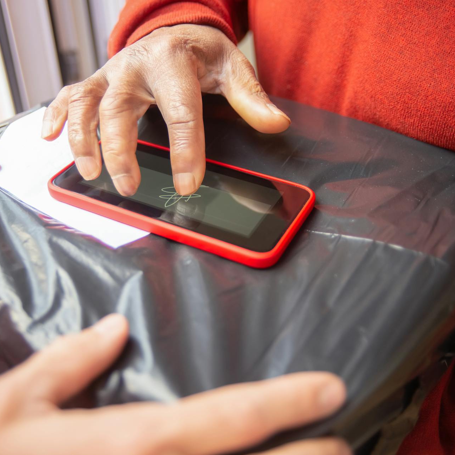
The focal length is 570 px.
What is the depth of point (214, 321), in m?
0.257
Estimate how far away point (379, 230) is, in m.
0.291
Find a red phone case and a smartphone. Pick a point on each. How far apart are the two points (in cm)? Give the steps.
Red phone case: at (183, 232), depth ≈ 29.3 cm
Smartphone: at (202, 214), depth ≈ 30.7 cm
Difference across the image ≈ 1.4 cm
Depth difference = 30.7 − 29.3 = 1.4 cm
Total distance = √(difference across the image² + depth difference²) = √(1.4² + 1.4²) = 2.0 cm
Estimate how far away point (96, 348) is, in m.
0.240
